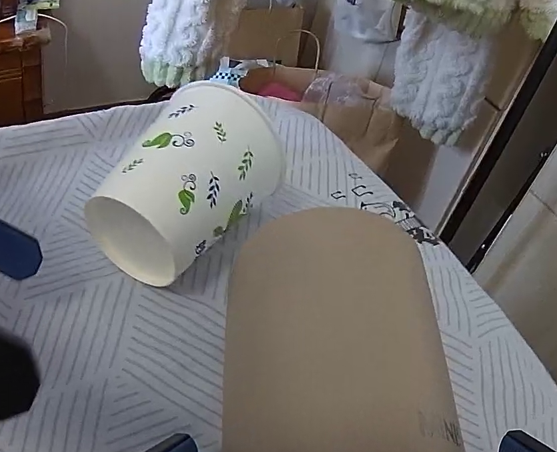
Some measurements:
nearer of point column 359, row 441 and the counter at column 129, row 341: point column 359, row 441
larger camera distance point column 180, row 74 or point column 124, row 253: point column 180, row 74
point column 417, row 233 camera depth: 28.0 centimetres
